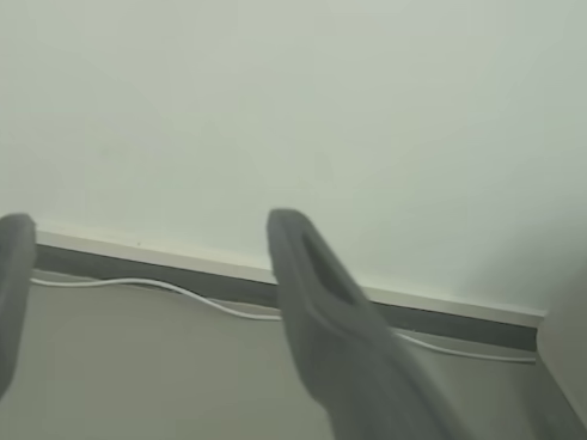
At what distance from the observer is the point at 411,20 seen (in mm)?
683

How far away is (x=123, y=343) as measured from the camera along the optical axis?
2.434 ft

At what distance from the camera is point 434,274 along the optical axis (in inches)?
35.70

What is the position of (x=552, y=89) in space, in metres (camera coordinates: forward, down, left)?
(0.755, -0.157, -0.302)

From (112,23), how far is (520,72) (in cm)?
47.7

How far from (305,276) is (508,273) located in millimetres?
881

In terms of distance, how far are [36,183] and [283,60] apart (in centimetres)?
36.5

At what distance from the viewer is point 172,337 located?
77.9cm

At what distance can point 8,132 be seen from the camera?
0.693m

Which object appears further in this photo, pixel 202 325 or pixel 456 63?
pixel 202 325

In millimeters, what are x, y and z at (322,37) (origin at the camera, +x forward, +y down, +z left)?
(680, -210, -33)

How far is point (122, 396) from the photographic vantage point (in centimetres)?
67.6

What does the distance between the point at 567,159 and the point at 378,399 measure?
818mm

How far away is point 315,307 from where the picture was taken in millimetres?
86

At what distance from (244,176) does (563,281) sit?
496 millimetres

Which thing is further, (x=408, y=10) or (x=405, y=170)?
(x=405, y=170)

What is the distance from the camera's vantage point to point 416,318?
37.09 inches

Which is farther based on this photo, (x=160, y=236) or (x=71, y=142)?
(x=160, y=236)

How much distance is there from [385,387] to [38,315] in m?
0.752

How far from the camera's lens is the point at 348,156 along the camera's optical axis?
2.543 feet

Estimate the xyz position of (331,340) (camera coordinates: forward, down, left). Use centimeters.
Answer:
(8.2, 1.6, -0.5)
